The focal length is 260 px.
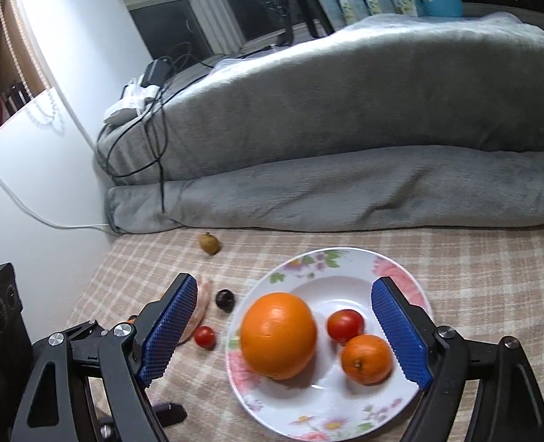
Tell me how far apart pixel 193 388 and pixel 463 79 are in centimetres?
41.2

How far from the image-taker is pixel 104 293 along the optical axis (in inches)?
15.85

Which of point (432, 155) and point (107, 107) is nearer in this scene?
point (432, 155)

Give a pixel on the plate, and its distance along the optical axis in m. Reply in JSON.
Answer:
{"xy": [406, 276], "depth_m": 0.193}

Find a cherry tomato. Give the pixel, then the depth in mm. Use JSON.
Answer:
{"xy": [205, 336], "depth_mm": 250}

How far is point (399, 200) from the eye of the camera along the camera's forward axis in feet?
0.829

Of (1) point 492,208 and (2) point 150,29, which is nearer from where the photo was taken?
(1) point 492,208

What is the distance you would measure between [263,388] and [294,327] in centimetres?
6.9

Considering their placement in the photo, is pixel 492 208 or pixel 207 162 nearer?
pixel 492 208

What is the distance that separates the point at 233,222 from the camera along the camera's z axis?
36.7 centimetres

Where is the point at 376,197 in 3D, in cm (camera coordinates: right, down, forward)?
(11.3, -2.5, 26.1)

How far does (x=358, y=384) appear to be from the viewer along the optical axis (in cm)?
16.9

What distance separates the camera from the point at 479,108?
0.176m

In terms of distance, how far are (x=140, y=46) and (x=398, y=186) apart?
75.8 centimetres

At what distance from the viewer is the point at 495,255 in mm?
187

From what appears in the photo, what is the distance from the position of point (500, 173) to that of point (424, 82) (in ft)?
0.405

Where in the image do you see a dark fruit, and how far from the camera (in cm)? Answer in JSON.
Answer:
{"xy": [225, 299], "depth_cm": 27.9}

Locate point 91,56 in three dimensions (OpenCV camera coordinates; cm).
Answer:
(-46.2, -40.3, 42.1)

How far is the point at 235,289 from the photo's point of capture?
11.95 inches

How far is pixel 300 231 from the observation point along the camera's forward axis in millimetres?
328
